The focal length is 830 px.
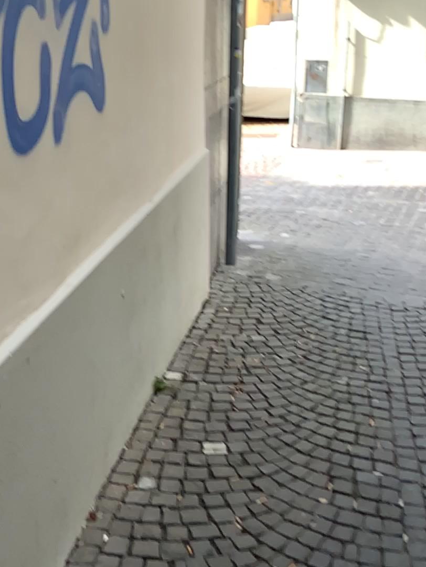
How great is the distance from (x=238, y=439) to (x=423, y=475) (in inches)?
26.4

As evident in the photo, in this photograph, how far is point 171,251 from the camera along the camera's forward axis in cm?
411

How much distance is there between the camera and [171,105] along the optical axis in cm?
420

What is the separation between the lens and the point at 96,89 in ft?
9.12

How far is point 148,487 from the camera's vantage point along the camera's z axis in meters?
2.79

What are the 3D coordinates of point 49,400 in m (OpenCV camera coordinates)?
(-0.47, 0.34, 2.45)

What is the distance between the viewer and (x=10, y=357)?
2056 mm

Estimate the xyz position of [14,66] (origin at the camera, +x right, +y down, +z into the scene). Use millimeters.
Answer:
(-493, -539, 2044)

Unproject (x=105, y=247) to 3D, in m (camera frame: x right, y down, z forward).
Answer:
(-0.37, -0.12, 2.83)

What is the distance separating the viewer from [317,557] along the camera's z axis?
8.22 ft

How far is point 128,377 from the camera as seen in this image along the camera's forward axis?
11.0ft

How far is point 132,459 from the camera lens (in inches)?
116

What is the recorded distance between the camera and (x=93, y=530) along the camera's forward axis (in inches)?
100
